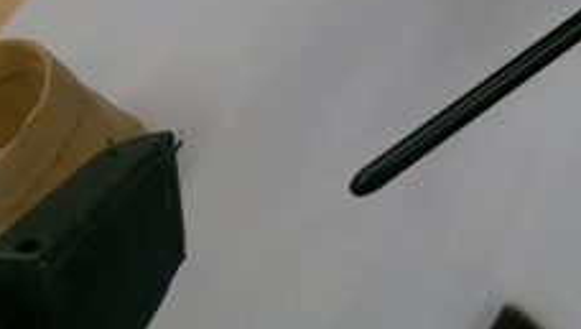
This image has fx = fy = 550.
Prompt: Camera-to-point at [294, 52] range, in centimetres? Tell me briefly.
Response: I'd estimate 28.4cm.

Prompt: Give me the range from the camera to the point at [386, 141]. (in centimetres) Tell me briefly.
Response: Estimated at 24.2cm.

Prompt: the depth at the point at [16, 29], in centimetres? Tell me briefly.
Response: It's about 38.5cm away.

